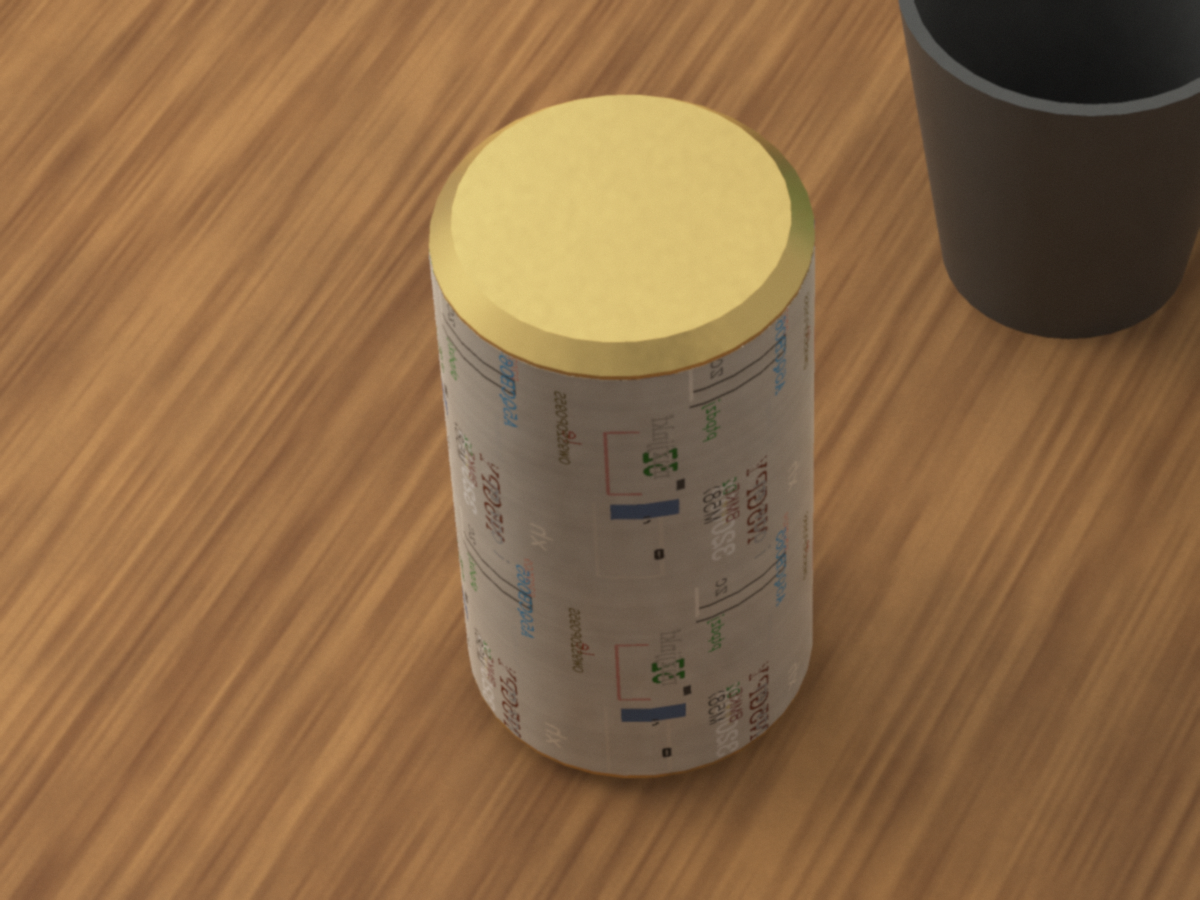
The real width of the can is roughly 6.5 centimetres.
